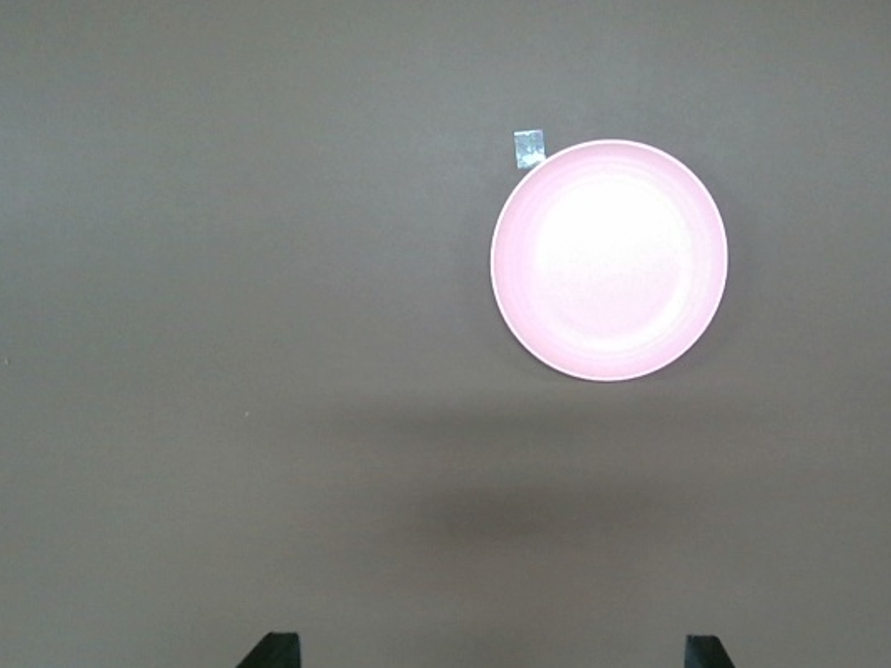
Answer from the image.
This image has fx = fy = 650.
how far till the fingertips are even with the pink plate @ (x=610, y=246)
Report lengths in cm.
~40.8 centimetres
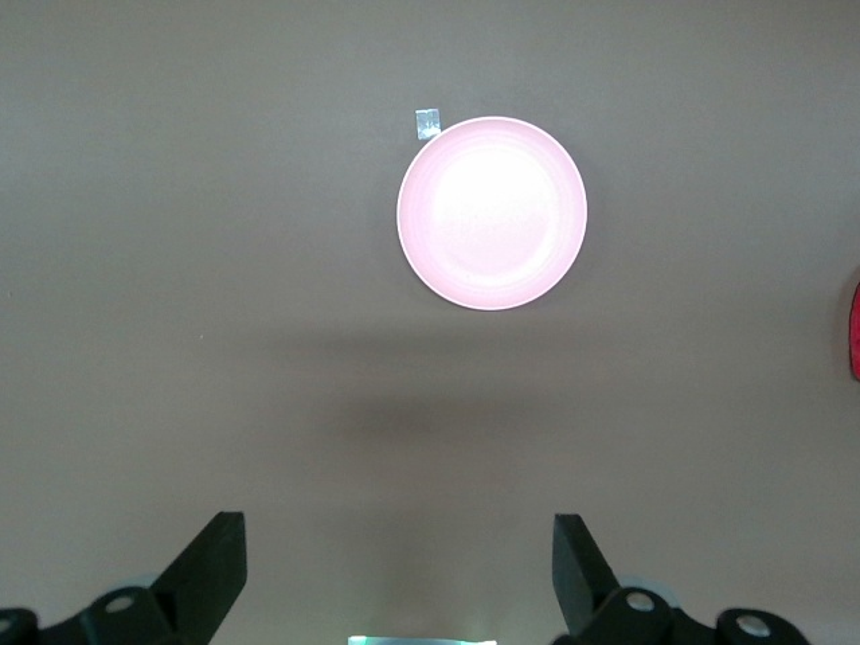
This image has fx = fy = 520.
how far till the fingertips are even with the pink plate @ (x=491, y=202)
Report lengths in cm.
~40.8 centimetres
